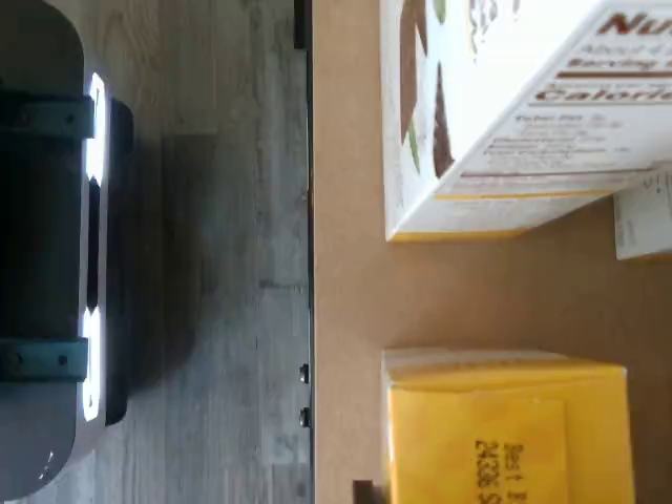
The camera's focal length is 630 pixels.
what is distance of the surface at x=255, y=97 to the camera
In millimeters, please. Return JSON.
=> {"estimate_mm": 1014}
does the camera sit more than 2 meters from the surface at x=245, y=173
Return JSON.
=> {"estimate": false}
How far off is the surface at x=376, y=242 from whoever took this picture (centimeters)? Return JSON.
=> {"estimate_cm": 25.7}
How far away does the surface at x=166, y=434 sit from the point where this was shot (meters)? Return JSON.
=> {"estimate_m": 0.957}
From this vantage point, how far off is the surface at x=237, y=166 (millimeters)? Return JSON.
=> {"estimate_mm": 1002}
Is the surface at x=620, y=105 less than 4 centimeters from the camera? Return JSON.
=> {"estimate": false}
